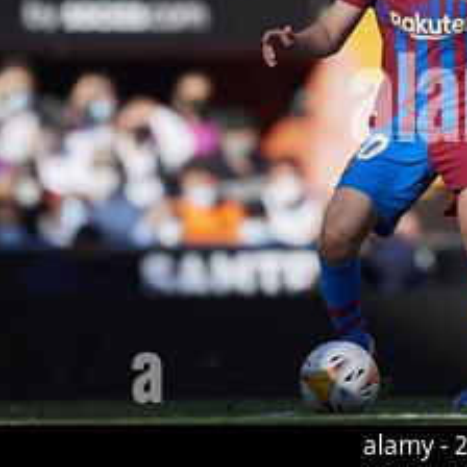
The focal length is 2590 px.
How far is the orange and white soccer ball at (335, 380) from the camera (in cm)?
1025.0
